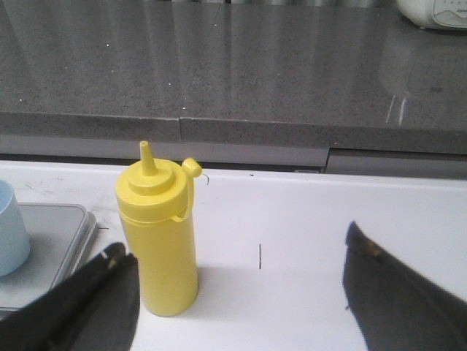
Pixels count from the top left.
Prompt: Sweeping left in the camera image, does the gripper travel toward or away from the bottle at (155, 189)?
Response: toward

Prompt: Were the bottle at (155, 189) swapped with the cup at (15, 246), would the bottle at (155, 189) move toward the left side of the frame?
Response: yes

Prompt: Suppose the cup at (15, 246) is slid to the left in the camera's view while the gripper stays still. Relative to the gripper, is the cup at (15, 246) moving away from it or toward it?
Response: away from it

